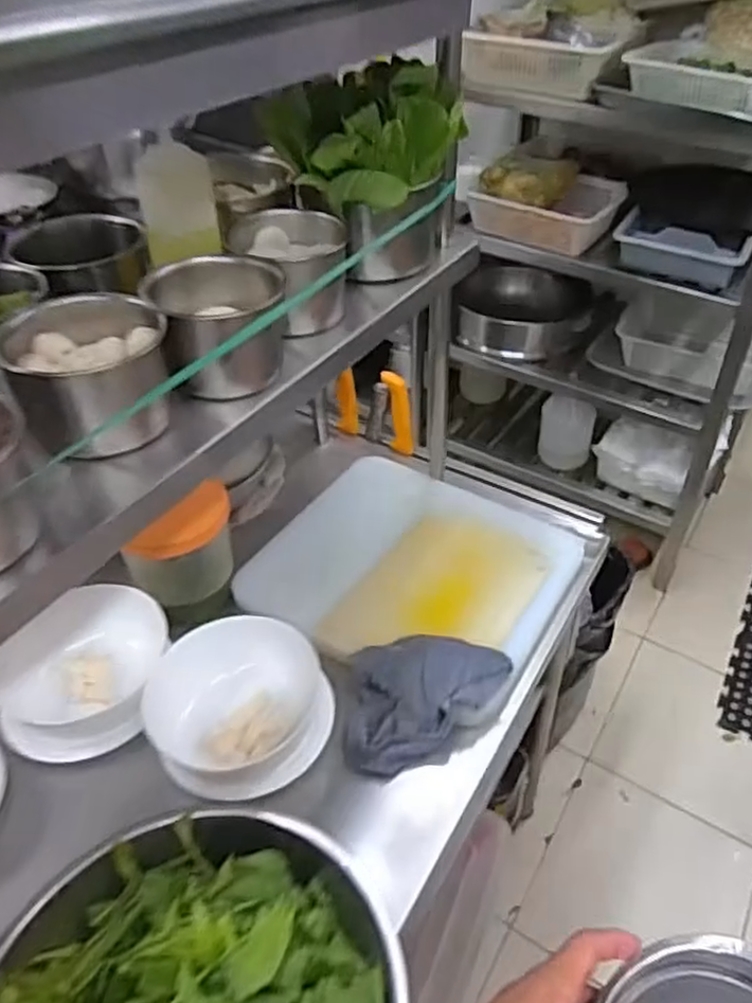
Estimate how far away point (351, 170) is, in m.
0.761
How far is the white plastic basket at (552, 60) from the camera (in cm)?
166.6
